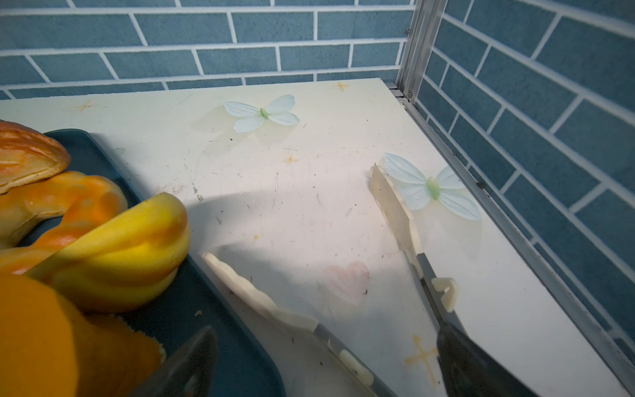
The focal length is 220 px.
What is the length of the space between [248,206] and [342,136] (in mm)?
152

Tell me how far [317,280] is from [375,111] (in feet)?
0.855

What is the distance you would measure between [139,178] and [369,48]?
0.389 meters

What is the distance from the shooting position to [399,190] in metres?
0.243

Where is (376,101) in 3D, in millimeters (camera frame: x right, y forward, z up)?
(86, 355, 158)

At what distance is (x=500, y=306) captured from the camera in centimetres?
17.3

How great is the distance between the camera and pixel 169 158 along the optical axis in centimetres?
25.7

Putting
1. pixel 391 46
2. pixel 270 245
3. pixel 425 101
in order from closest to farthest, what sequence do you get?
pixel 270 245 → pixel 391 46 → pixel 425 101

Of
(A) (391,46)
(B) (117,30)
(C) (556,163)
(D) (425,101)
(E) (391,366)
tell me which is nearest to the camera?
(E) (391,366)

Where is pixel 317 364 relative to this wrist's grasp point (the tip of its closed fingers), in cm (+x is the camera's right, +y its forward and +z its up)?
(-0.3, 4.9, -4.3)

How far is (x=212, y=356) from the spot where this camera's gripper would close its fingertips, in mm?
44

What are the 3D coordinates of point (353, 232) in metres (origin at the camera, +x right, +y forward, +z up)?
(0.028, 0.207, -0.021)

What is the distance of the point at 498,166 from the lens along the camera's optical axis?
292mm

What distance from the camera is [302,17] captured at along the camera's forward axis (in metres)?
0.335

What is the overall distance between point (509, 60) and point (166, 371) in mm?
387

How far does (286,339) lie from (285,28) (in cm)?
39.0

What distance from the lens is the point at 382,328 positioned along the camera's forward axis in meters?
0.159

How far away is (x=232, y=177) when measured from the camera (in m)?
0.243

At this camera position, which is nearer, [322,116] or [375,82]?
[322,116]

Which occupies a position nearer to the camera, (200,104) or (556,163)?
(556,163)

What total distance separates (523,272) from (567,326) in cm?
4.2

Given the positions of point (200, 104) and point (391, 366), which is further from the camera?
point (200, 104)

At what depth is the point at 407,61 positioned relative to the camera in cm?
40.8

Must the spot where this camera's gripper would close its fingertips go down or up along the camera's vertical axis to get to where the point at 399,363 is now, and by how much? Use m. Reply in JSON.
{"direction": "down", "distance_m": 0.044}

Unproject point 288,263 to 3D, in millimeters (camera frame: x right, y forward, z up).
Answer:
(-29, 185, -43)

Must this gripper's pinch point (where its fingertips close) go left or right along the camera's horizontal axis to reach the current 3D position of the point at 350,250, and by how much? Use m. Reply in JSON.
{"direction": "right", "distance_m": 0.025}

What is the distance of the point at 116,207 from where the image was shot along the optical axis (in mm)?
180
